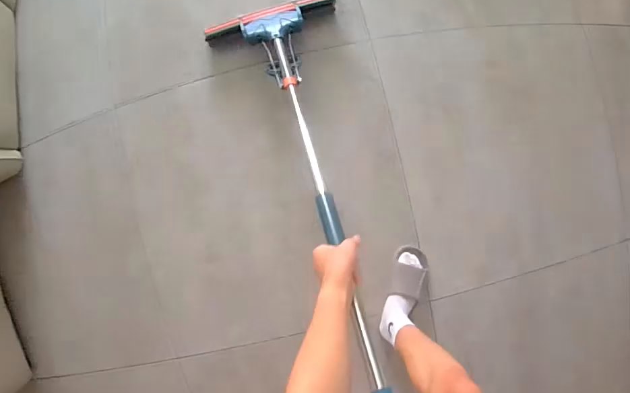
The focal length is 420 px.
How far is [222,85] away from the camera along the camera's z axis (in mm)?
1160

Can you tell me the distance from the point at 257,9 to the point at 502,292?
3.747 ft

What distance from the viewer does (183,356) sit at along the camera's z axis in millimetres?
1177

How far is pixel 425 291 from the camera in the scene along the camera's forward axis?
115.8cm

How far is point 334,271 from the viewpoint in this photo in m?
0.581

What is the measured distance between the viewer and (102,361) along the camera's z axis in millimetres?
1155

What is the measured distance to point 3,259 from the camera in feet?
3.829

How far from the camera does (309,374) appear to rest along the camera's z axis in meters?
0.421

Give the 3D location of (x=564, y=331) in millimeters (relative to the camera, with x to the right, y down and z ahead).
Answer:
(878, 457, 1207)

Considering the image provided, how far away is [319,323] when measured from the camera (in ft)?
1.652

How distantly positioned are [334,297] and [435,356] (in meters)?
0.421

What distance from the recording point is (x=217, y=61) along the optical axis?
3.769 feet

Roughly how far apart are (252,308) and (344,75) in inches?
29.39

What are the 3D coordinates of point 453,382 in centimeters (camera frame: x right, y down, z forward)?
(26.2, 35.0, 69.7)

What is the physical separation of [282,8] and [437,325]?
3.459ft

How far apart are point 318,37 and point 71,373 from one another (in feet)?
4.457

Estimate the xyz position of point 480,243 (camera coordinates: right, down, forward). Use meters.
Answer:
(0.496, 0.134, 1.174)
